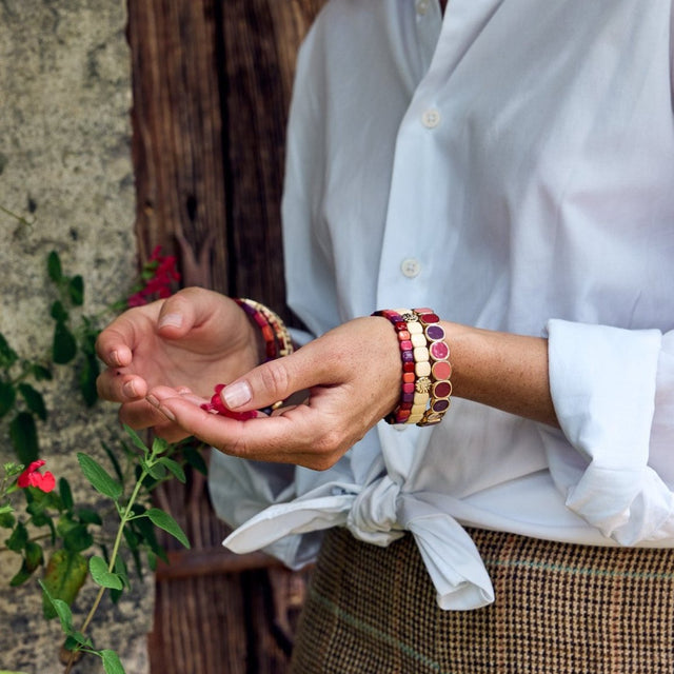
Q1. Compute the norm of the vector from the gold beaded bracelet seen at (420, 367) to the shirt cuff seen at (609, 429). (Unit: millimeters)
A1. 107 mm.

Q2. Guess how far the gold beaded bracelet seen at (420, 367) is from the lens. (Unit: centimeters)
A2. 75.8 cm.

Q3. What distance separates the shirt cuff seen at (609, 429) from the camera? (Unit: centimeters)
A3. 75.9 cm.

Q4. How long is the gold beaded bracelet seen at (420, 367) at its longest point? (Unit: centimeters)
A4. 6.3 cm.

